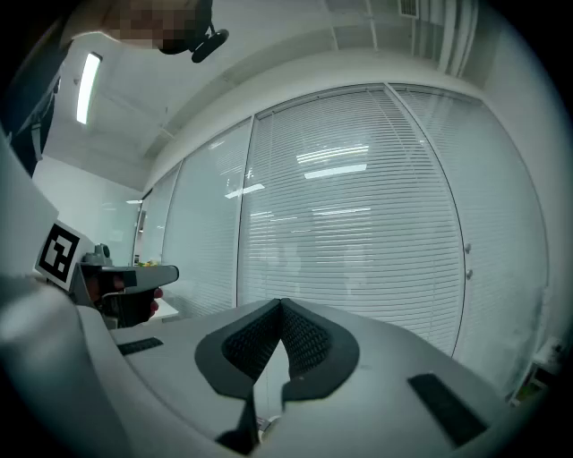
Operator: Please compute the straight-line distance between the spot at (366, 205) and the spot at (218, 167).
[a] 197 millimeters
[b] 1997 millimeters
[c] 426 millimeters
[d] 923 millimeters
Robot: d
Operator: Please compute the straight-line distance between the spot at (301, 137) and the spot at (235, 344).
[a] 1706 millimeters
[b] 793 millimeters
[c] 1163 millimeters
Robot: b
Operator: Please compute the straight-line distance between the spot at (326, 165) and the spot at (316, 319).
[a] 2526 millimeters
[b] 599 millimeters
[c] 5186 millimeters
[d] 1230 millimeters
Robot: b
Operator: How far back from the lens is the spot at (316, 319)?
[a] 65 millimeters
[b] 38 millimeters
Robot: a
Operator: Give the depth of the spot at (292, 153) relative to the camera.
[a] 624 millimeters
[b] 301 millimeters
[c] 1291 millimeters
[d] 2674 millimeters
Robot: a
